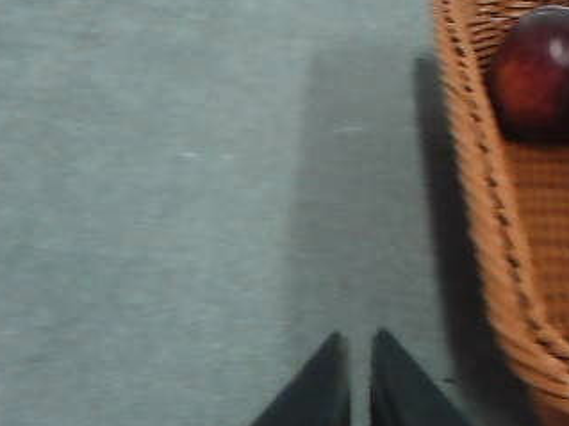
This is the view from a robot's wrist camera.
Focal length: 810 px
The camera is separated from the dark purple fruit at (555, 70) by 35.5 cm.
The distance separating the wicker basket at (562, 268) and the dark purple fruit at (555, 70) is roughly 9.8 cm.
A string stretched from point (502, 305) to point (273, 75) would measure 25.4 cm.
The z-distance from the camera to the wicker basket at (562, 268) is 31.2 cm.
